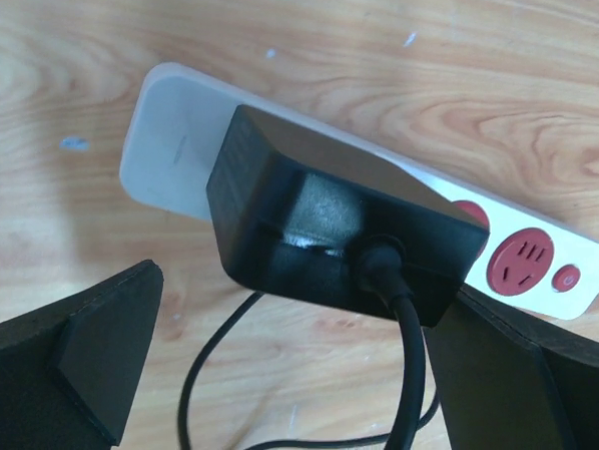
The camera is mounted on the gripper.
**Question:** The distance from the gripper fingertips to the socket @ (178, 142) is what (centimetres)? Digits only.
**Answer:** 5.6

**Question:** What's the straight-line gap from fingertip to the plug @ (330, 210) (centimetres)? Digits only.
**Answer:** 5.9

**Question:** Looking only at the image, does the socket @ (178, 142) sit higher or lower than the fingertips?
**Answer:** higher

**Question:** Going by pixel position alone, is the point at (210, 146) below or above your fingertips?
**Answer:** above

